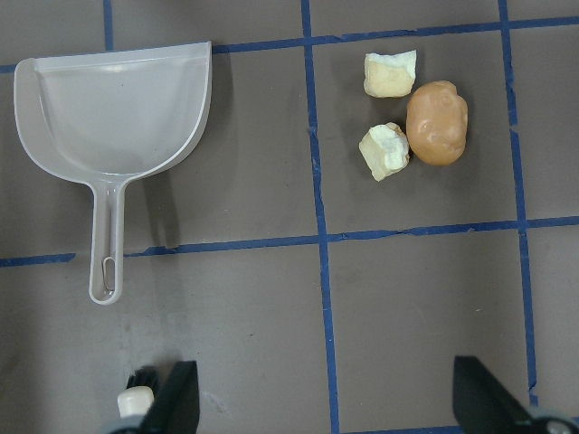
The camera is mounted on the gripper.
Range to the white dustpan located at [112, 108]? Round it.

It's 51 cm away.

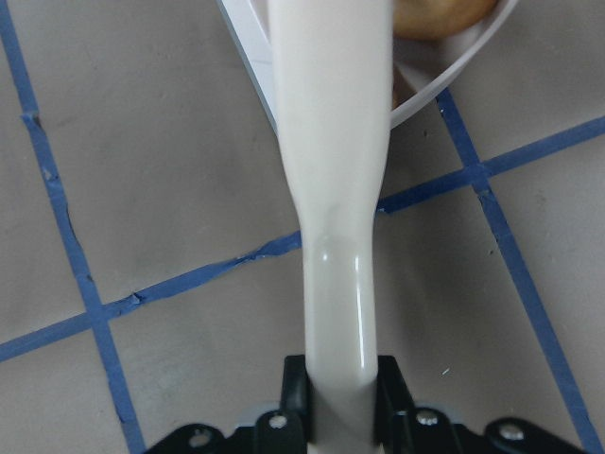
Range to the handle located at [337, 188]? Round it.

It's 14 cm away.

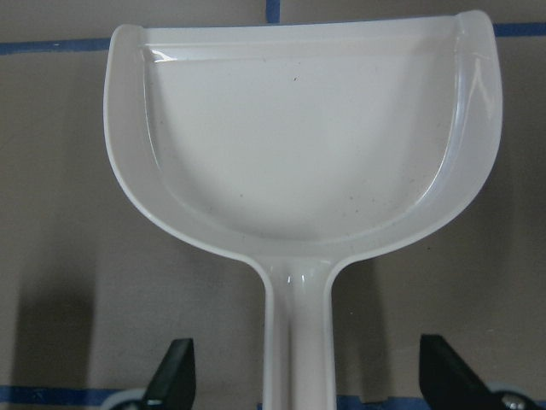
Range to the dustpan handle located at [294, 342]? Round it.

It's 19 cm away.

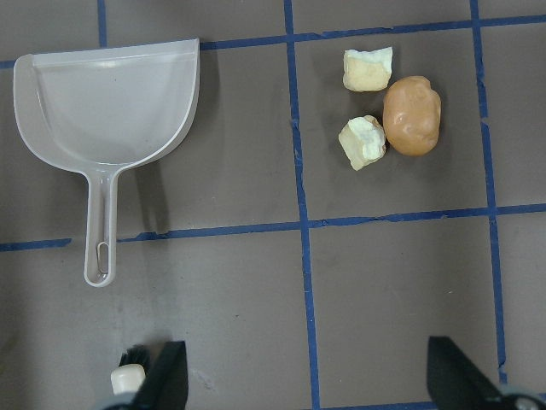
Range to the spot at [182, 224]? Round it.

It's 51 cm away.

